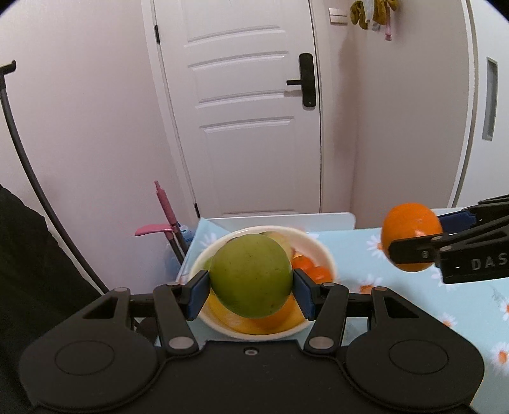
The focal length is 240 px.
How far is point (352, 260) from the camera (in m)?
0.347
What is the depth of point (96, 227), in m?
0.679
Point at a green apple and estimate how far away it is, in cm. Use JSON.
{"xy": [251, 281], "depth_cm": 12.5}
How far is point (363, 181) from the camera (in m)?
1.099
